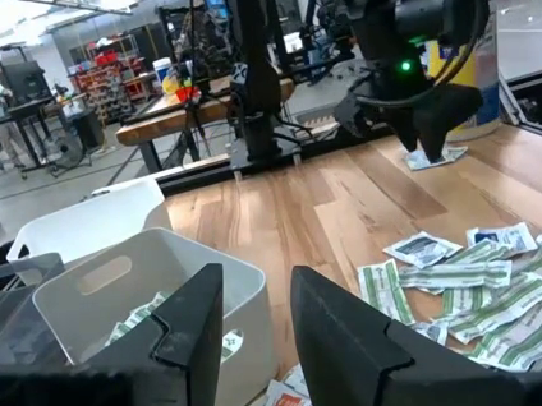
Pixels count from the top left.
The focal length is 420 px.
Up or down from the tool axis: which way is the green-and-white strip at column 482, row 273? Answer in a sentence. For pointing at the green-and-white strip at column 482, row 273, the required vertical shift in the tool frame is down.
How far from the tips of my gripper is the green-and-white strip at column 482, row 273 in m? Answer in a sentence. The straight-line distance between the gripper tips and the green-and-white strip at column 482, row 273 is 0.284 m.
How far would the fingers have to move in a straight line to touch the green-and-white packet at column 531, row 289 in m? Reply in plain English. Straight-line range from the fingertips to the green-and-white packet at column 531, row 289: 0.280 m.
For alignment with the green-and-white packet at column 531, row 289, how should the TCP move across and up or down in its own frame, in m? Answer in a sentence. The in-plane displacement from the gripper axis to the green-and-white packet at column 531, row 289 amounts to 0.208 m to the right and 0.092 m down.
